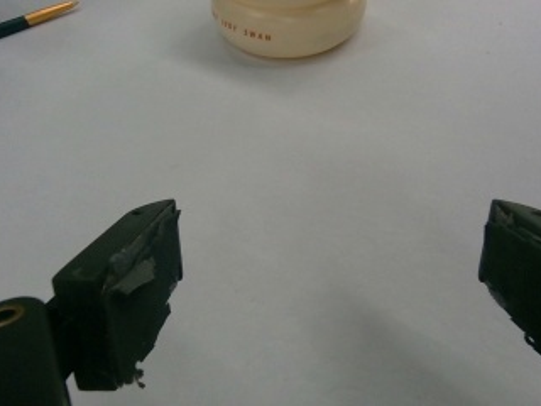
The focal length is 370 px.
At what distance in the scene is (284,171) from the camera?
184mm

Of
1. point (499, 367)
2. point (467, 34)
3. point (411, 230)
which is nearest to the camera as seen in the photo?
point (499, 367)

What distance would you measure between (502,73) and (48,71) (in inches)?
11.47

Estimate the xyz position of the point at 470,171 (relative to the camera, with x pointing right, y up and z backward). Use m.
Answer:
(0.098, 0.015, -0.173)

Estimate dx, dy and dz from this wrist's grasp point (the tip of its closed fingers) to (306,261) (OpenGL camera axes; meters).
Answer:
(-0.001, -0.018, -0.043)

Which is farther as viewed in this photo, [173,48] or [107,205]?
[173,48]

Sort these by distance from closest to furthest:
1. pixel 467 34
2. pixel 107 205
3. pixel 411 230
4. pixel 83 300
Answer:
1. pixel 83 300
2. pixel 411 230
3. pixel 107 205
4. pixel 467 34

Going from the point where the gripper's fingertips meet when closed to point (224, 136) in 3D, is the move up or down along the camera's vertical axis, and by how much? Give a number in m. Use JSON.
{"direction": "up", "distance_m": 0.043}

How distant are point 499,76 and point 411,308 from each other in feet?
0.527

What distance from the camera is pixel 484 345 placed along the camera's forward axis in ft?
0.419

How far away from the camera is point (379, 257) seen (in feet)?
0.498

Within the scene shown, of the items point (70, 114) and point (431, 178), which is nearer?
point (431, 178)

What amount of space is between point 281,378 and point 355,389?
0.086 feet

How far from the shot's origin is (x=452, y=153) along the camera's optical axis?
0.180m

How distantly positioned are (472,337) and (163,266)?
11.4cm

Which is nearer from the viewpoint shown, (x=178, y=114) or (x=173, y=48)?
(x=178, y=114)

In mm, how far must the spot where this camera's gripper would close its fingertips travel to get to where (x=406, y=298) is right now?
57

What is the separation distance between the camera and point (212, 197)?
0.588ft

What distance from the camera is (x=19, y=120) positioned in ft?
0.739

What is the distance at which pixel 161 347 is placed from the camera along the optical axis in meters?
0.140

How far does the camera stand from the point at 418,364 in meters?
0.127

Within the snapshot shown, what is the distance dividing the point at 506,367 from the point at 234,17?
221 millimetres

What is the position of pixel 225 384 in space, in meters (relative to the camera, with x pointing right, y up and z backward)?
(-0.015, -0.064, -0.130)

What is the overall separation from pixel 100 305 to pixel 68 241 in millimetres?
122

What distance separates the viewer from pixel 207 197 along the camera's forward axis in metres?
0.179

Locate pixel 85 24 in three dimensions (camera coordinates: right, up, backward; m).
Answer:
(-0.140, 0.136, -0.288)

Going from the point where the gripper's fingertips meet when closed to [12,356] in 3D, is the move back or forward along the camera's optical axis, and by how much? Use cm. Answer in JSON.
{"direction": "back", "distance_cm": 5.5}
